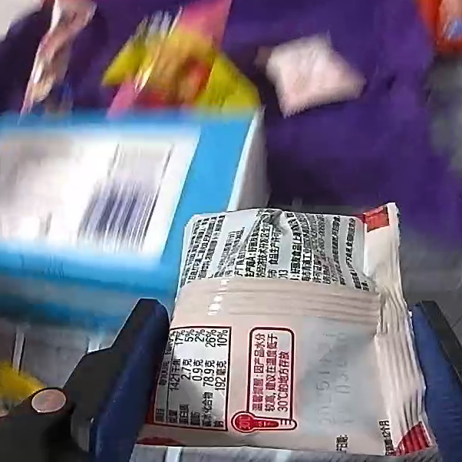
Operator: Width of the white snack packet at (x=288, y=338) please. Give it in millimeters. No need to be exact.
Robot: 58 millimetres
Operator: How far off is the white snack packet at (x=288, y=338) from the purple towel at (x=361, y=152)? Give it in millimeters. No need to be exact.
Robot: 134 millimetres
